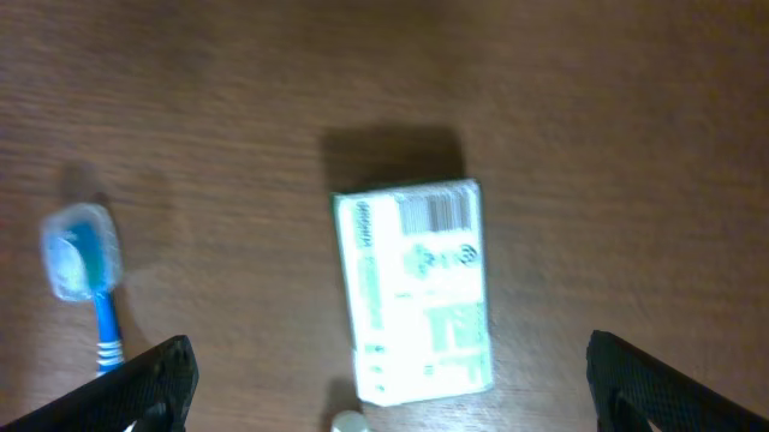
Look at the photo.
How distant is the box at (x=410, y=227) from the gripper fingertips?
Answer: About 5.8 cm.
